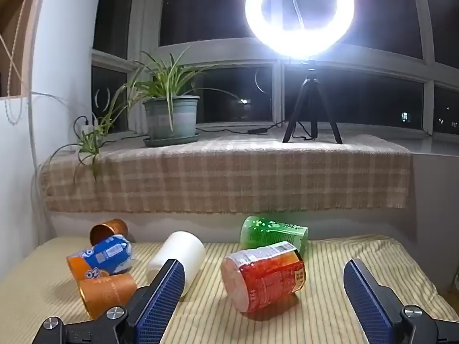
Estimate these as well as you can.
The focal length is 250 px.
1. Estimate, in the real 3D scene, the distance from the green cup seen at (x=273, y=232) to the red printed cup seen at (x=265, y=281).
A) 22.3 cm
B) 14.7 cm
B
2. Which would the camera see as farther away: the green cup seen at (x=273, y=232) or the red printed cup seen at (x=265, y=281)?
A) the red printed cup
B) the green cup
B
3. Measure the red printed cup seen at (x=265, y=281) for me, longest side.
A) 6.8 cm
B) 2.4 cm
C) 4.0 cm
D) 11.5 cm
D
